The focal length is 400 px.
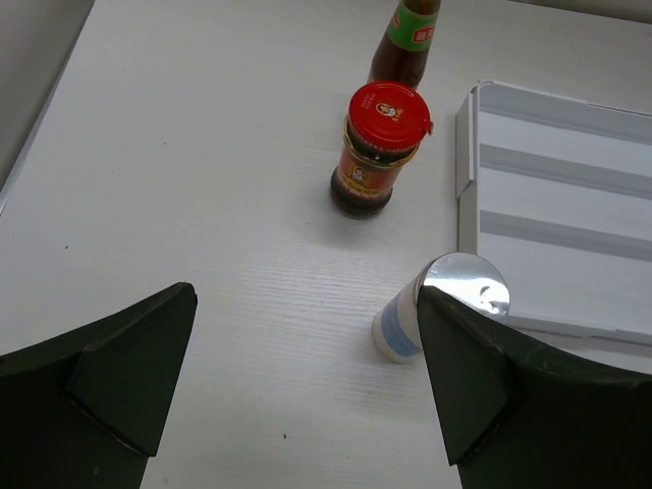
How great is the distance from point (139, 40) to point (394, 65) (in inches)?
12.85

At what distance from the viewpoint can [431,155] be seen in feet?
1.529

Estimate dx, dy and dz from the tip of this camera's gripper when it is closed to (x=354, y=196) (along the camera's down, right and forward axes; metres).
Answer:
(-0.068, 0.040, 0.241)

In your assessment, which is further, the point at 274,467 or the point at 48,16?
the point at 48,16

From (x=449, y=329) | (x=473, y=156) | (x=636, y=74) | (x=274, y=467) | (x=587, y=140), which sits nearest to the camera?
(x=449, y=329)

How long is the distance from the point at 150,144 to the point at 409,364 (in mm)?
356

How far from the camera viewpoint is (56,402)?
7.5 centimetres

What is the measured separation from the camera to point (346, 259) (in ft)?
1.346

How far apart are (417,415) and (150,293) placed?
0.273 meters

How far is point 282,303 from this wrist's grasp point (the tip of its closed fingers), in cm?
24.3

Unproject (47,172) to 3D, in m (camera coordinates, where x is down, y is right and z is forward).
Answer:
(-0.079, -0.284, 0.415)

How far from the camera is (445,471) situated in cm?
34.8

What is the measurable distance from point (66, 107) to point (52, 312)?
0.770 feet

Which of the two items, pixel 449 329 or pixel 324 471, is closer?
pixel 449 329

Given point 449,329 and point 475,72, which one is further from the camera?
point 475,72

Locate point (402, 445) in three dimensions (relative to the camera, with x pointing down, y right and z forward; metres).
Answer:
(0.175, 0.075, 0.352)

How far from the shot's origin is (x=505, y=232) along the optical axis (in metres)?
0.431

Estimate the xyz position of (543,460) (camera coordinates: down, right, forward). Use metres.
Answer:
(0.036, 0.038, 0.067)

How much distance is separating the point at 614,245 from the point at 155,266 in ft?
1.617

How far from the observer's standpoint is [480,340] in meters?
0.090

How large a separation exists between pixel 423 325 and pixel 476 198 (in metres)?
0.296

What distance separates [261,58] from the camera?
495mm

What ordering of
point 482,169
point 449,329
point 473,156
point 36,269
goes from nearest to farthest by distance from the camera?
point 449,329 → point 36,269 → point 473,156 → point 482,169

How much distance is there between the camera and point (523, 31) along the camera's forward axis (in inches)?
21.98

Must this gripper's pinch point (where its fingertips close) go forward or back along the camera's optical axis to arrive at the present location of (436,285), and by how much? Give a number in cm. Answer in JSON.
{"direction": "forward", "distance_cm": 10.4}

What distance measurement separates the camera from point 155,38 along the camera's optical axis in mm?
492

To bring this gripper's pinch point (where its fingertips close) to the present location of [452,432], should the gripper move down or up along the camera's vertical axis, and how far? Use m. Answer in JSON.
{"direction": "down", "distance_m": 0.034}
